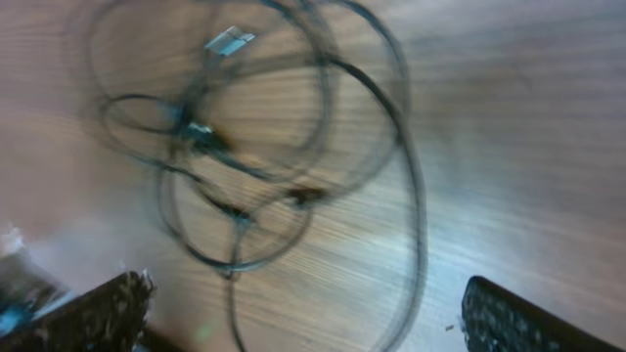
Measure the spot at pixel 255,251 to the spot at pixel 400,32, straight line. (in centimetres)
roughly 23.8 centimeters

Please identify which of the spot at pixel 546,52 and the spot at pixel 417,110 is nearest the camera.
the spot at pixel 546,52

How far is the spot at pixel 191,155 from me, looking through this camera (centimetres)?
roughly 31.6 centimeters

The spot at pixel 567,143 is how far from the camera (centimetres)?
roughly 16.4 centimeters

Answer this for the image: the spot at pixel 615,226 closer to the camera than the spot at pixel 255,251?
yes

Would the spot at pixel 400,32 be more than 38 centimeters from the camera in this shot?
no

